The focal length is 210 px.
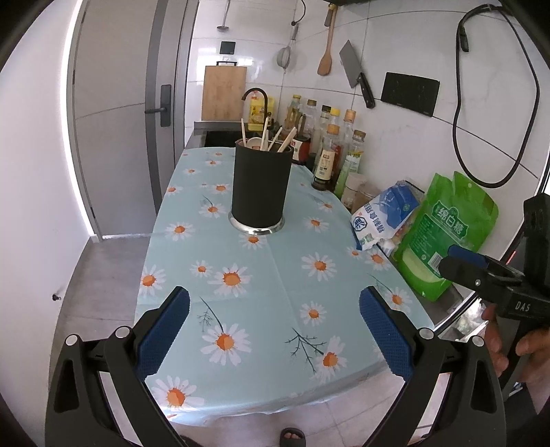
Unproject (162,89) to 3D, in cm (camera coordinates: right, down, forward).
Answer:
(-69.1, -85.3, 94.6)

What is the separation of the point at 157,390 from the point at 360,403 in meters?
1.130

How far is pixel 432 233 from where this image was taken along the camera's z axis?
313 mm

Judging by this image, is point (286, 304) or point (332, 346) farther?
point (286, 304)

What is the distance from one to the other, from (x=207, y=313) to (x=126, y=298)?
1258 millimetres

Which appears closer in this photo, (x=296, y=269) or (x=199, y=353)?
(x=199, y=353)

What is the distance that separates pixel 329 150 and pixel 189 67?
3.461 feet

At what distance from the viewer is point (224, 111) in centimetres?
113.7

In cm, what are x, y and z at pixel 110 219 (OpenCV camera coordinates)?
(-136.1, -8.4, 134.7)

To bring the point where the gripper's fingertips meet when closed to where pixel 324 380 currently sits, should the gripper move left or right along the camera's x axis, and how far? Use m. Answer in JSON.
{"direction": "right", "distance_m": 0.058}

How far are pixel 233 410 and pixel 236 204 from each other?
1.134 ft

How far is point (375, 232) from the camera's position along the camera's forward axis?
42.5 cm

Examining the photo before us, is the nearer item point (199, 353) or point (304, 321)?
point (199, 353)

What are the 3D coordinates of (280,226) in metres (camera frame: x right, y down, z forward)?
(0.009, -0.009, 0.441)

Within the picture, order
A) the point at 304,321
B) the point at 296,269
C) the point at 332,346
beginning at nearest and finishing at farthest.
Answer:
the point at 332,346 → the point at 304,321 → the point at 296,269

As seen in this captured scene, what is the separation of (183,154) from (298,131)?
0.447m

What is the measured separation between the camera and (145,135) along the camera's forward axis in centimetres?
109.3

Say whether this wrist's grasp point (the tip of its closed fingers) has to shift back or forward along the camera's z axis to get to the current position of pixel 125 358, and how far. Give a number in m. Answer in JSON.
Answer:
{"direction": "back", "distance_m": 0.081}

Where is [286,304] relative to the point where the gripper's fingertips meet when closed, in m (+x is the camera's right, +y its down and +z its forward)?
(0.015, 0.072, 0.164)

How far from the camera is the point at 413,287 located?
1.130ft

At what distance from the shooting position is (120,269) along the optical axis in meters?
1.245

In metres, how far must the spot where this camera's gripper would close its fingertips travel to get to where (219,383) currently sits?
0.163

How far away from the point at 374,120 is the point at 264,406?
65.3 centimetres

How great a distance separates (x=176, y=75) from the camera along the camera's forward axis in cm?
92.0

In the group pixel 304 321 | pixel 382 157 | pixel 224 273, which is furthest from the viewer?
pixel 382 157

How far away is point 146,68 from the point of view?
2.708ft

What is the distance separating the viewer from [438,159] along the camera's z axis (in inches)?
12.63
